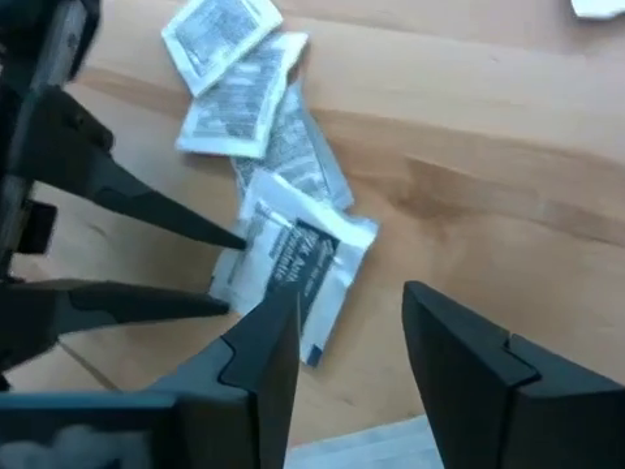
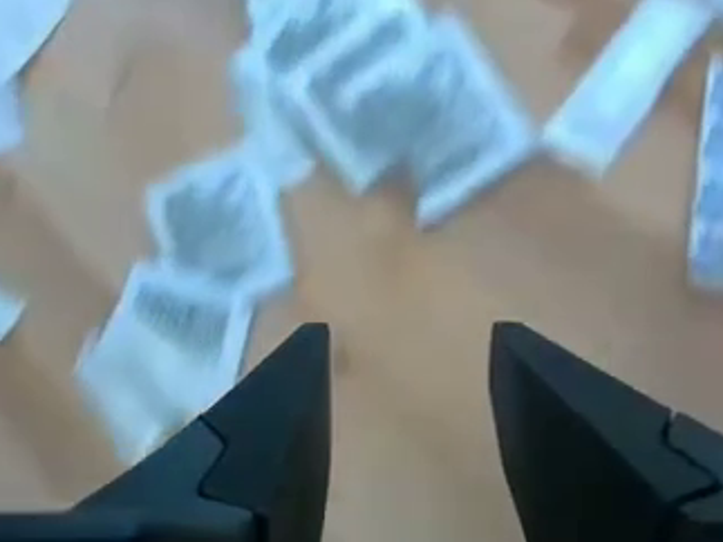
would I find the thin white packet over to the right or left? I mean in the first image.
Left

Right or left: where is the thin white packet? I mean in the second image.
Right

